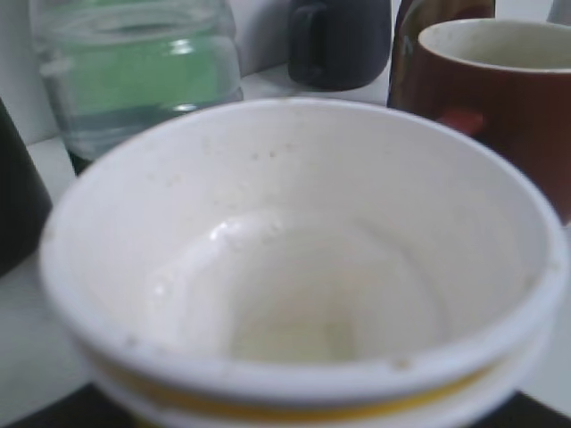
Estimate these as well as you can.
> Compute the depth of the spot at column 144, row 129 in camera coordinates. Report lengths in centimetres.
12.4 cm
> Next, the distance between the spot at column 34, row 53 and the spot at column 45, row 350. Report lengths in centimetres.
21.7 cm
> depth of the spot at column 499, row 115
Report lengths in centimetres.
16.3 cm
